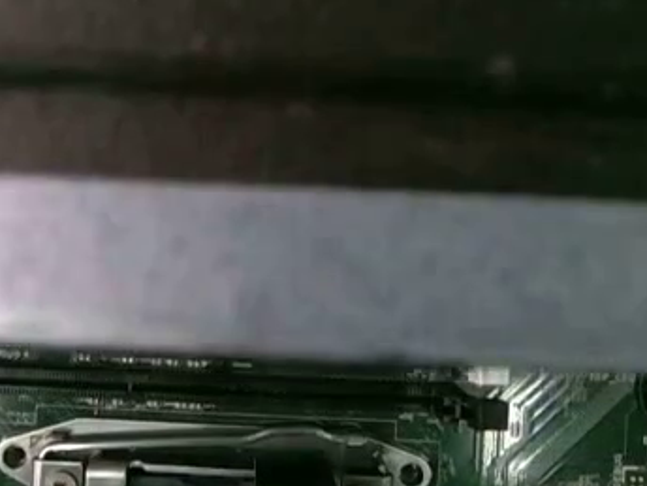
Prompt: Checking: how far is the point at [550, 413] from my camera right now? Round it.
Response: 19 centimetres

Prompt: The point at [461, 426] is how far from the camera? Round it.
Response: 18 centimetres

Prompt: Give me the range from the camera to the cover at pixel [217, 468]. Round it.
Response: 17 centimetres

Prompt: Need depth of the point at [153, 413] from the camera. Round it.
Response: 18 centimetres

